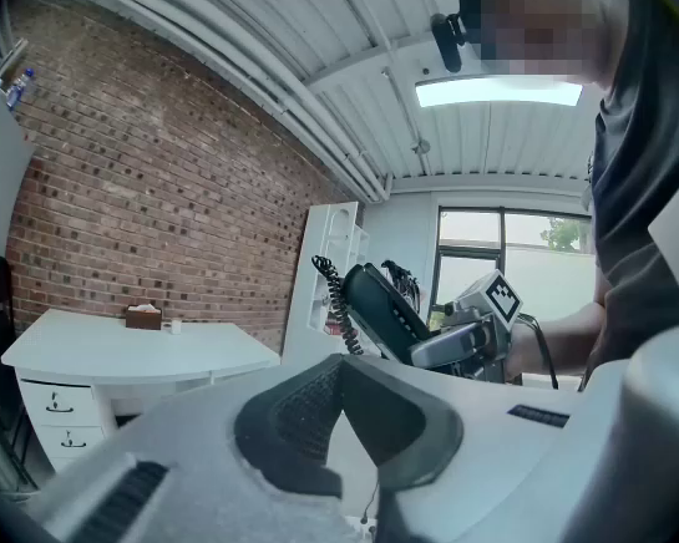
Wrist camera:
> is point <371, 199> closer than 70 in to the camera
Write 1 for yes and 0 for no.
0
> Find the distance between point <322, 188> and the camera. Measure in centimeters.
210.5 cm
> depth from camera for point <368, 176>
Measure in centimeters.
213.0 cm
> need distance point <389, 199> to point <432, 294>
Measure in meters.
1.603 m
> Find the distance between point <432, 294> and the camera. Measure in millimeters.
2465 mm
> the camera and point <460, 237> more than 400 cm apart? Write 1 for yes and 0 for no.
0
